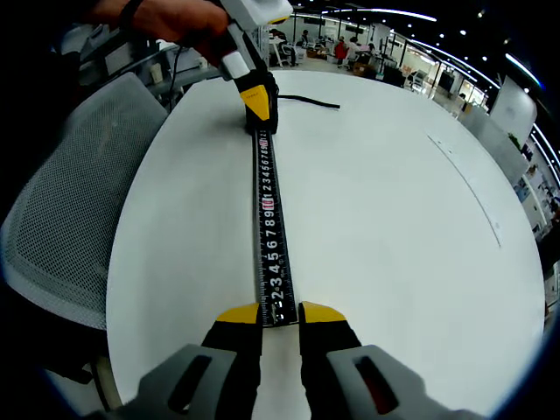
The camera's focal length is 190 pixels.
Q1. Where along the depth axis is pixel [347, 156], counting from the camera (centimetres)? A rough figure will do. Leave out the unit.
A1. 23

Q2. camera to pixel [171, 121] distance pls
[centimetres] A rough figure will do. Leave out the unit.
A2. 29

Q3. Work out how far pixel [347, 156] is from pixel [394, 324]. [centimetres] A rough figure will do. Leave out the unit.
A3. 21

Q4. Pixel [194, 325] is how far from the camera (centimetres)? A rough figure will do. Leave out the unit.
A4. 12

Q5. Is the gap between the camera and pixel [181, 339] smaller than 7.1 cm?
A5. nope

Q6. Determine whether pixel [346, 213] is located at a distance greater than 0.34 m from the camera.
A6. nope

